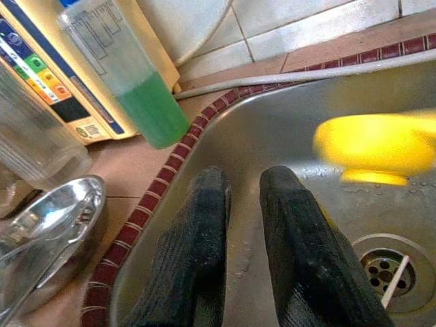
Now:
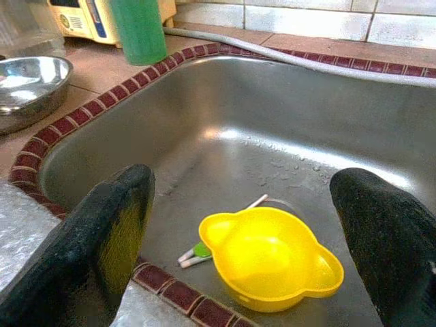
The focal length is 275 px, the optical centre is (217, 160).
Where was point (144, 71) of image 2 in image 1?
[173, 153]
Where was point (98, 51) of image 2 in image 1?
[121, 146]
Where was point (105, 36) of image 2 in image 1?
[122, 131]
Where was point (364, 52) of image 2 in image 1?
[408, 29]
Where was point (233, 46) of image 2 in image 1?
[252, 85]
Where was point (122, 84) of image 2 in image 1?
[158, 176]
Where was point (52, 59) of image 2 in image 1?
[82, 179]
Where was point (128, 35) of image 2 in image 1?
[145, 122]
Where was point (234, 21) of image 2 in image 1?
[240, 59]
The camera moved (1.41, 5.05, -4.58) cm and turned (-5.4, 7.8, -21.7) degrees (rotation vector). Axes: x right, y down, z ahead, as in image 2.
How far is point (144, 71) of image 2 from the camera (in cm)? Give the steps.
In image 1: (173, 153)
Lens distortion: small
Corrected for the turn = (173, 153) rotated by (5.4, -7.8, 21.7) degrees = (145, 103)
Parallax in y = 103 − 71 = 32 px
Pixels from centre = 103 − 160 = -57 px
Depth = (focal length × move down − pixels from centre × move ahead) / parallax = (275 × 5.05 − (-57) × (-4.58)) / 32 = (1388.75 − 261.06) / 32 = 1127.69 / 32 = 35.2 cm
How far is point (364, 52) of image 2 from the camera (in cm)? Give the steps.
In image 1: (408, 29)
Lens distortion: small
Corrected for the turn = (408, 29) rotated by (5.4, -7.8, 21.7) degrees = (399, 80)
Parallax in x = 399 − 364 = 35 px
Pixels from centre = 399 − 217 = 182 px
Depth = (focal length × move right − pixels from centre × move ahead) / parallax = (275 × 1.41 − 182 × (-4.58)) / 35 = (387.75 − (-833.56)) / 35 = 1221.31 / 35 = 34.9 cm
